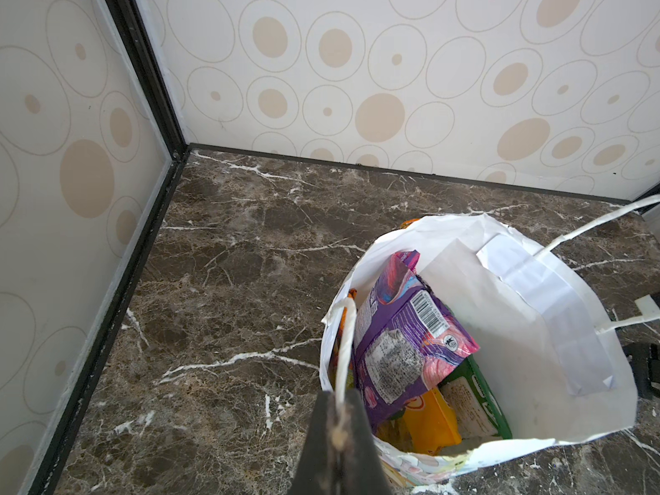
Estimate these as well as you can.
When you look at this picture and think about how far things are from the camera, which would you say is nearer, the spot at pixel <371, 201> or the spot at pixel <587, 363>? the spot at pixel <587, 363>
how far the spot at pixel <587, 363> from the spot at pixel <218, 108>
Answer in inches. about 26.3 inches
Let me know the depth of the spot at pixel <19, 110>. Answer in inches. about 12.4 inches
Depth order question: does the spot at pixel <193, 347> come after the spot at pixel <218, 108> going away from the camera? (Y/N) N
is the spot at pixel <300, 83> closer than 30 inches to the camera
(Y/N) Y
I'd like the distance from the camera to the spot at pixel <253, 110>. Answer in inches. about 23.0 inches
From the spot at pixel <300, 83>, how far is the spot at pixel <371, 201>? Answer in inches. about 10.1 inches
